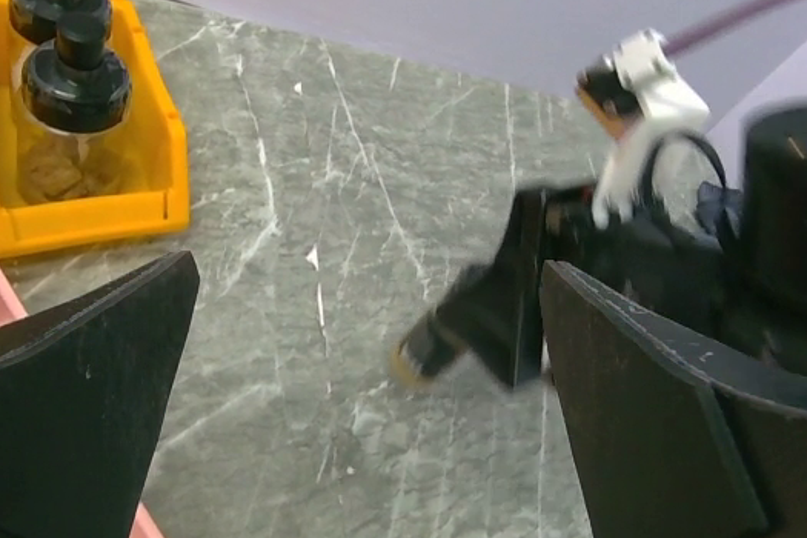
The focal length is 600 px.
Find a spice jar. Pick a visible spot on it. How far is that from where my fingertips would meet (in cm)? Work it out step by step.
Where the fingertips would meet: at (367, 270), depth ~ 14.9 cm
Spice jar: at (74, 96), depth ~ 34.0 cm
Ahead = object depth - fingertip depth = 34.0 - 14.9 = 19.1 cm
Right of the fingertips ~ -17.4 cm
Down from the fingertips ~ -7.6 cm
Distance = sqrt(ahead**2 + right**2 + down**2) = sqrt(19.1**2 + (-17.4)**2 + (-7.6)**2) = 26.9 cm
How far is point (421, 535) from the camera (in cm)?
37.3
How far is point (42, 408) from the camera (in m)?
0.085
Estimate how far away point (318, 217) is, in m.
0.500
